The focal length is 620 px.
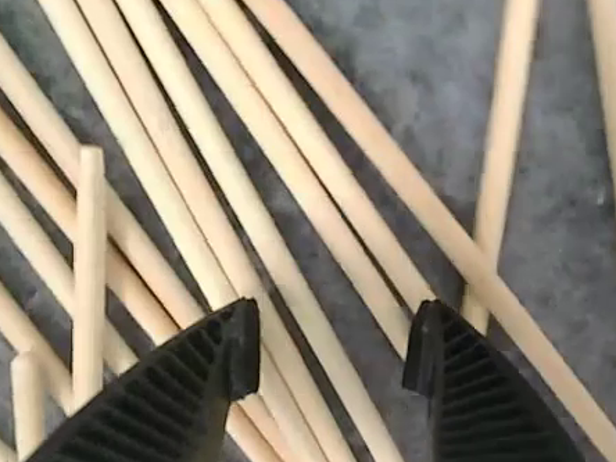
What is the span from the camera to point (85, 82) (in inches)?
4.56

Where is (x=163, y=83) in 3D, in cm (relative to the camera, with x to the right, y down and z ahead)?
(-2.7, -2.7, 11.6)

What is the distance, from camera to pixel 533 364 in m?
0.135

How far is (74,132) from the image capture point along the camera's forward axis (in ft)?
0.395

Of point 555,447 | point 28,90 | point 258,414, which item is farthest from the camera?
point 258,414

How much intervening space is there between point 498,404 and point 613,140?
0.196 feet

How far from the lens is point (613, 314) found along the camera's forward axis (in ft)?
0.446

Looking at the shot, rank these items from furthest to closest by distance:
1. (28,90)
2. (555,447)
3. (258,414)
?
1. (258,414)
2. (28,90)
3. (555,447)

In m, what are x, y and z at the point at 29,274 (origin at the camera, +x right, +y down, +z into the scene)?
(-0.057, 0.009, 0.128)

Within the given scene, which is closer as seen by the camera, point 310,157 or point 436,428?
point 436,428

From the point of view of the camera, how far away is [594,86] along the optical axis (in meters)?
0.122

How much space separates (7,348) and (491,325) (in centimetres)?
10.3

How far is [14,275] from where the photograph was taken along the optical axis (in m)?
0.128

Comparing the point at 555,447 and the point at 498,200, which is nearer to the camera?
the point at 555,447

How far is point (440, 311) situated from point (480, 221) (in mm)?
23

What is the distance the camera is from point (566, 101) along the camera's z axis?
0.403ft

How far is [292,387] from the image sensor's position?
0.135m

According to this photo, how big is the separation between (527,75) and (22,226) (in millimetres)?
102

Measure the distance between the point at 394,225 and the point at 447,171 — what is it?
0.015 metres

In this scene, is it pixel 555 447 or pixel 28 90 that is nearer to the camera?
pixel 555 447

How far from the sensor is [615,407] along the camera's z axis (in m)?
0.143

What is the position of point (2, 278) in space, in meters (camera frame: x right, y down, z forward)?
(-0.062, 0.010, 0.128)
